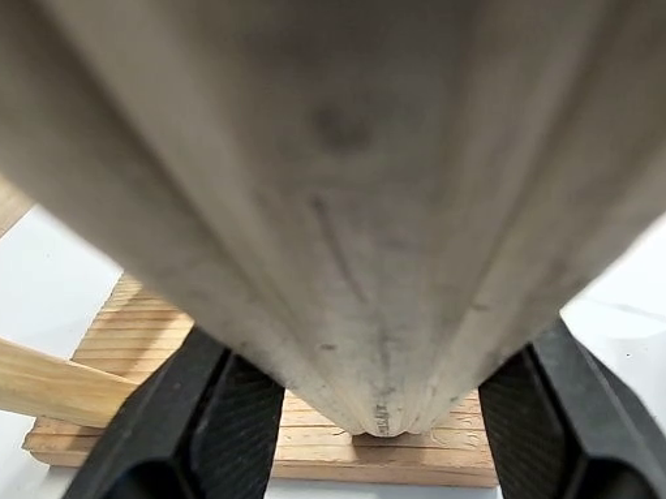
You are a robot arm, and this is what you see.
[request] What's the distance from my viewpoint to pixel (498, 375)? Give it in centimetres.
[reply] 7.0cm
[request] If I'm looking through this camera, how far away is pixel (548, 12)? Give it in centimetres.
[reply] 2.8cm
[request] What's the camera depth reading for pixel (198, 146)? Give it in centimetres.
[reply] 3.8cm
[request] Which has the larger depth value, pixel (275, 4) or pixel (420, 358)?
[reply] pixel (420, 358)
[request] Guess how far pixel (25, 84) is from the lens. Give it in centimetres.
[reply] 3.5cm
[request] So how far away from us is pixel (16, 297) in this picture? Give it in centimetres.
[reply] 31.4cm
